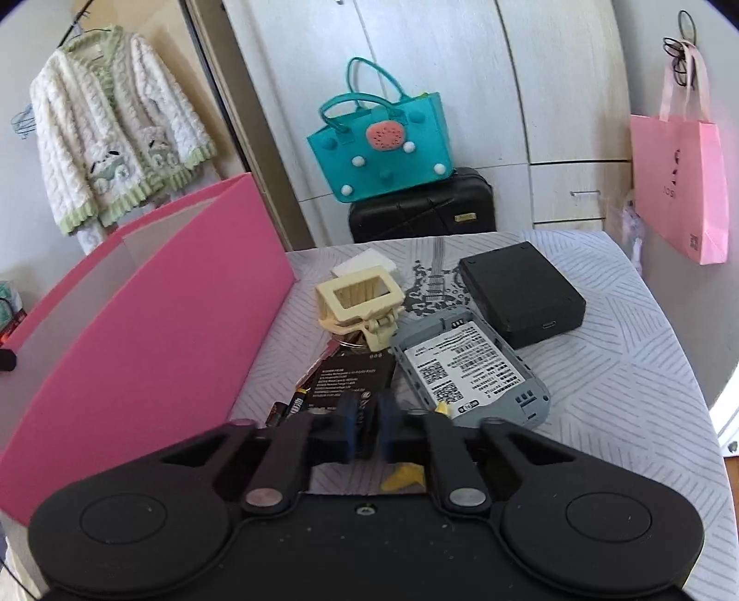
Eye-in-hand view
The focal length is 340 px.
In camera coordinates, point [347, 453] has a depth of 3.5 in.
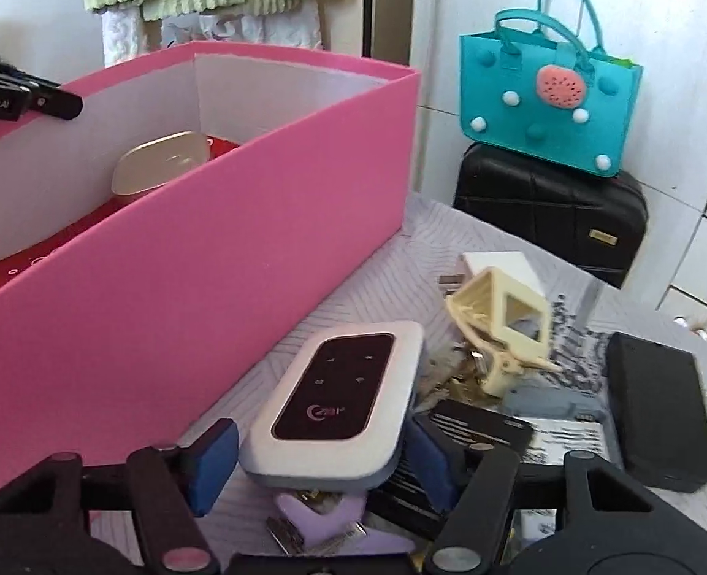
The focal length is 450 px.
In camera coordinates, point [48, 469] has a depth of 2.8 in.
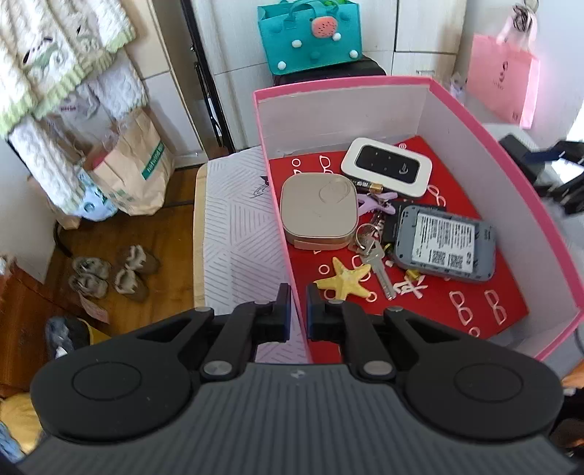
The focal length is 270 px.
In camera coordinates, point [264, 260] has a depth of 10.3 in.
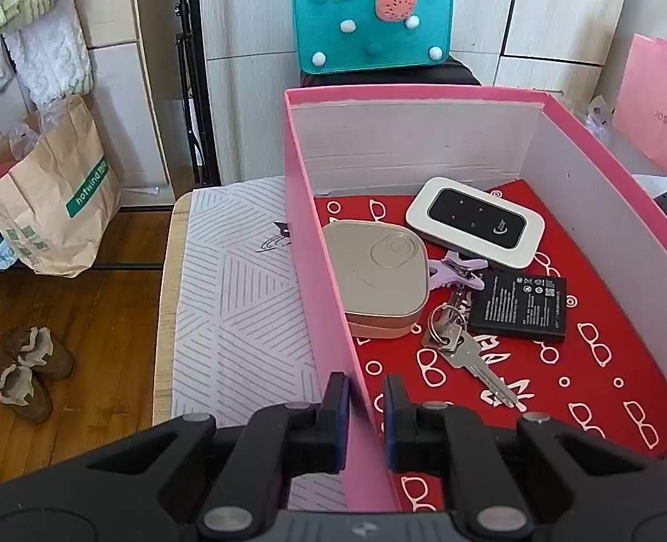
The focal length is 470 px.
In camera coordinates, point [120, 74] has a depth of 40.3 in.
